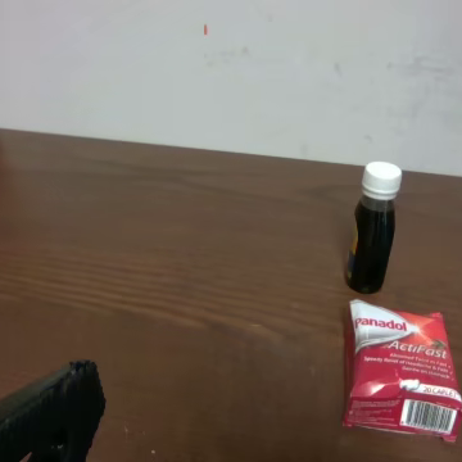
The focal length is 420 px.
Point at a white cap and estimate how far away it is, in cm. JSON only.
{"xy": [381, 173], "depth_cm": 31.9}
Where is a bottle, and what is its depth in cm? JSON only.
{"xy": [370, 250], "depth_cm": 34.6}
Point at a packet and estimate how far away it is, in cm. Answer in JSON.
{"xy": [404, 399], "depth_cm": 24.9}
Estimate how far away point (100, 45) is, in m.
0.563
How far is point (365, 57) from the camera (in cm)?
51.3
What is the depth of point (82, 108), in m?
0.620
